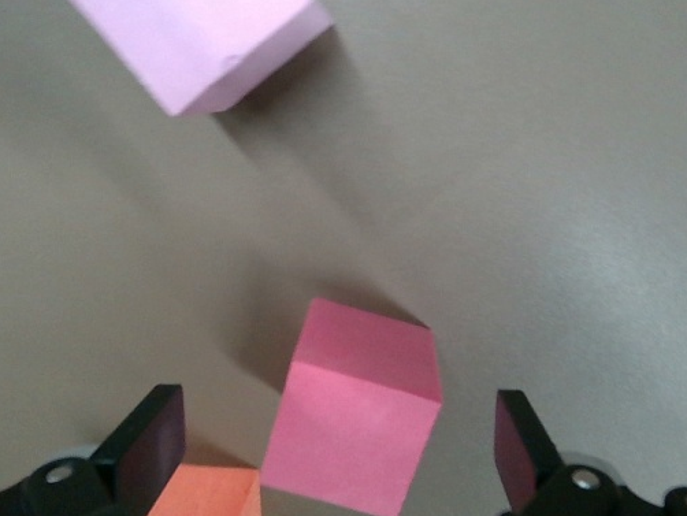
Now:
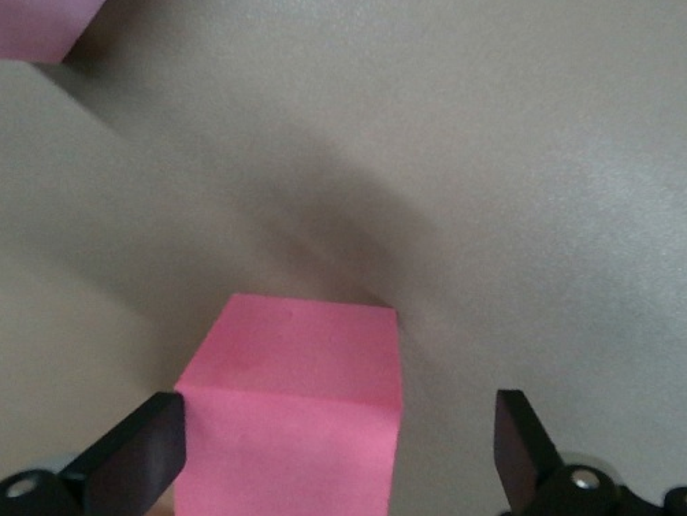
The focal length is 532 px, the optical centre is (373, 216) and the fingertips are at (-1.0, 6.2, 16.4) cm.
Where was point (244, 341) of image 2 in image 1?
[331, 338]
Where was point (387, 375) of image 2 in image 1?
[430, 376]
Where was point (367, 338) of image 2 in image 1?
[414, 350]
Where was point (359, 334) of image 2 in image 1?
[408, 344]
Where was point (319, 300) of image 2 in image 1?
[378, 314]
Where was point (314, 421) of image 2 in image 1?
[380, 402]
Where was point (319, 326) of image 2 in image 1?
[380, 333]
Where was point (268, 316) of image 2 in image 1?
[344, 320]
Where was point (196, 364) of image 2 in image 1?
[303, 347]
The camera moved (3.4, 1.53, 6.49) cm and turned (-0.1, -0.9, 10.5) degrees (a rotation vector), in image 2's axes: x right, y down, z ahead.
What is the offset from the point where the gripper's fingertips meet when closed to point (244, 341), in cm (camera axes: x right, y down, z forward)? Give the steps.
In image 1: (331, 338)
Lens distortion: small
Without the rotation = (331, 338) rotated by (0.1, 0.9, -10.5) degrees = (362, 342)
Disparity in x = 362 − 244 = 118 px
Pixels from centre = 362 − 373 = -11 px
Depth = (focal length × move right − pixels from centre × move ahead) / disparity = (532 × 3.4 − (-11) × 6.49) / 118 = (1808.8 − (-71.39)) / 118 = 1880.19 / 118 = 15.9 cm
Right of the camera = (x − centre x) × depth / focal length = (244 − 373) × 15.9 / 532 = -3.9 cm
Down from the camera = (y − centre y) × depth / focal length = (341 − 216) × 15.9 / 532 = 3.7 cm
From the fingertips = (right, down, depth) − fingertips = (-3.9, 3.7, 15.9) − (-1.0, 6.2, 16.4) = (-2.9, -2.5, -0.5) cm
Between the fingers? no
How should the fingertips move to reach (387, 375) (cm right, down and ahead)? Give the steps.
In image 1: (430, 376)
Lens distortion: small
Without the rotation = (430, 376) rotated by (0.1, 0.9, -10.5) degrees = (467, 361)
Disparity in x = 467 − 387 = 80 px
Pixels from centre = 467 − 373 = 94 px
Depth = (focal length × move right − pixels from centre × move ahead) / disparity = (532 × 3.4 − 94 × 6.49) / 80 = (1808.8 − 610.06) / 80 = 1198.74 / 80 = 15.0 cm
Right of the camera = (x − centre x) × depth / focal length = (387 − 373) × 15.0 / 532 = 0.4 cm
Down from the camera = (y − centre y) × depth / focal length = (375 − 216) × 15.0 / 532 = 4.5 cm
From the fingertips = (right, down, depth) − fingertips = (0.4, 4.5, 15.0) − (-1.0, 6.2, 16.4) = (1.4, -1.7, -1.4) cm
Between the fingers? no
